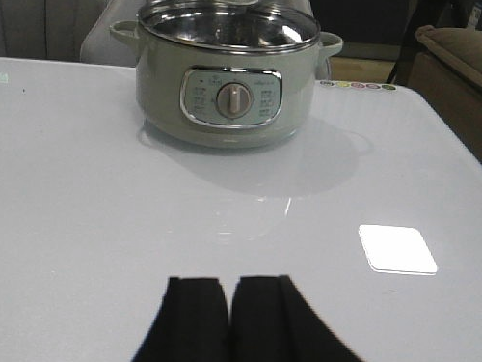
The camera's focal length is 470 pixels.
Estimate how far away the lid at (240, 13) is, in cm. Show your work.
Actual span ≈ 22.5 cm
Edges: (139, 13), (303, 13)
Apparent span = 303 − 139 = 164 px
Depth = focal length × actual span / apparent span = 470 × 22.5 / 164 = 64.5 cm
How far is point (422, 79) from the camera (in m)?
1.600
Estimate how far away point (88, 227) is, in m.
0.475
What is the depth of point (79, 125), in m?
0.651
